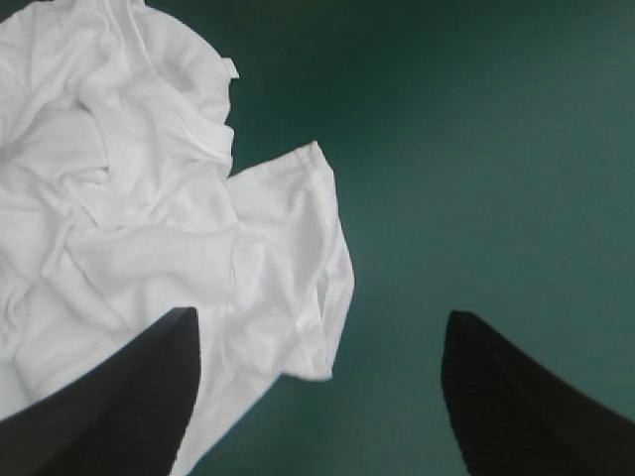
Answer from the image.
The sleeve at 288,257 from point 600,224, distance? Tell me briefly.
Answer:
Estimated: 22.5 cm.
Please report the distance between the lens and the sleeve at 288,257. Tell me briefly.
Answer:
The sleeve at 288,257 sits about 33.7 cm away.
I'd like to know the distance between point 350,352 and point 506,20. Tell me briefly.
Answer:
That's roughly 27.8 cm.
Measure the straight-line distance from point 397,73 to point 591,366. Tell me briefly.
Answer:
About 24.7 cm.
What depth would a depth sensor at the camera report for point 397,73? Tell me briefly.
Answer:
Approximately 37.0 cm.
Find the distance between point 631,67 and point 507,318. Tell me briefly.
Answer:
Roughly 21.8 cm in a straight line.
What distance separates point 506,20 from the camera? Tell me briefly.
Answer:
Roughly 38.2 cm from the viewpoint.
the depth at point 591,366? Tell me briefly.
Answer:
It's roughly 33.7 cm from the lens.
